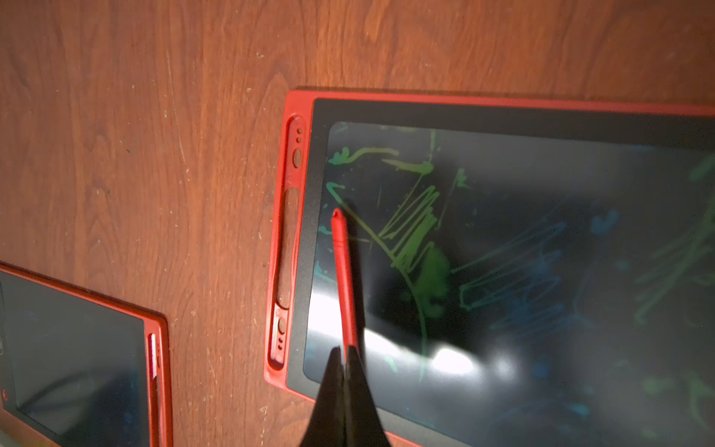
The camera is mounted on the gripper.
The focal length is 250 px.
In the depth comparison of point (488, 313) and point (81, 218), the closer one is point (488, 313).
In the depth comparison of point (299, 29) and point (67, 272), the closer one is point (299, 29).
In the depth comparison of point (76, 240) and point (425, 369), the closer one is point (425, 369).
